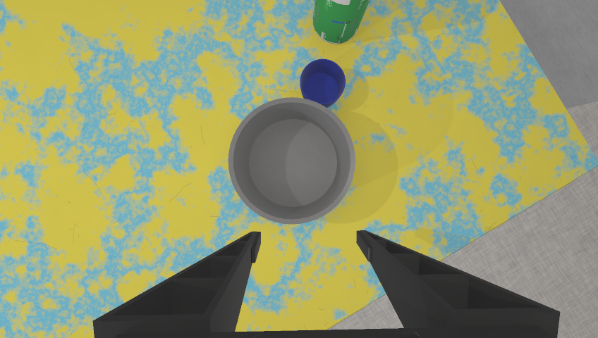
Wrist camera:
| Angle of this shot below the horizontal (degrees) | 89 deg |
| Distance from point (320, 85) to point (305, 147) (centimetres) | 7.3 cm |
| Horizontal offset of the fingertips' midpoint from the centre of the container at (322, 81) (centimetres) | 13.3 cm |
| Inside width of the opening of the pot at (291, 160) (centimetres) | 10.8 cm |
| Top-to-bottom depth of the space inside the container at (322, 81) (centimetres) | 2.9 cm |
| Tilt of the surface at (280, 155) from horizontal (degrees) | 0 deg |
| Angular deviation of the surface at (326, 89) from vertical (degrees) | 90 deg |
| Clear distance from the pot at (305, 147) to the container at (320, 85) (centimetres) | 0.7 cm |
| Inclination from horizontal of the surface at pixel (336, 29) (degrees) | 90 deg |
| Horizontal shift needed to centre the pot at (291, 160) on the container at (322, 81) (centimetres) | 8.8 cm |
